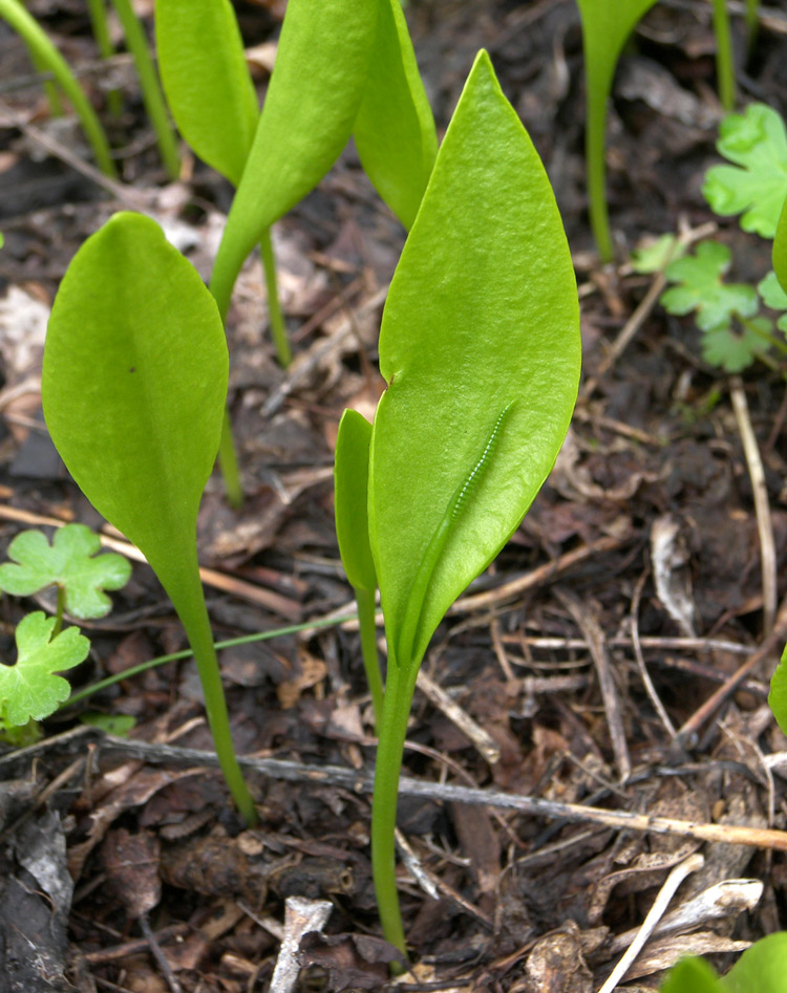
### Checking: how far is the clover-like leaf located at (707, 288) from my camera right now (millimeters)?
~311 mm

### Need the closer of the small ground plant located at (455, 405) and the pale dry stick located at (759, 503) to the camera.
the small ground plant

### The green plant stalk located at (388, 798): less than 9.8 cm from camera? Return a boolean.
false

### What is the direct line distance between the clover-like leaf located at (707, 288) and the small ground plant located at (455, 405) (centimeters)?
~13.2 cm

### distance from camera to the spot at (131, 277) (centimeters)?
~18.1 cm

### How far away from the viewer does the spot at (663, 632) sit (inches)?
~11.2 in

